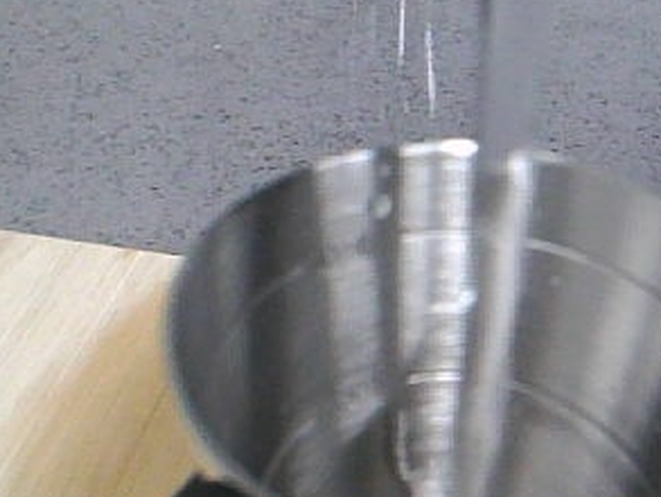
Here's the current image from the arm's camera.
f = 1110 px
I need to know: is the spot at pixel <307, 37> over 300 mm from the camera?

Yep

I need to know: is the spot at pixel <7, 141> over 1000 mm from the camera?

Nope

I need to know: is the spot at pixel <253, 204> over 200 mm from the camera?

Nope

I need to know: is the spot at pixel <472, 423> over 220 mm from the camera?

Nope

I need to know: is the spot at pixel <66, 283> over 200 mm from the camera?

Yep

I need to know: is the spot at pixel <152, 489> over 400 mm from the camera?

Nope

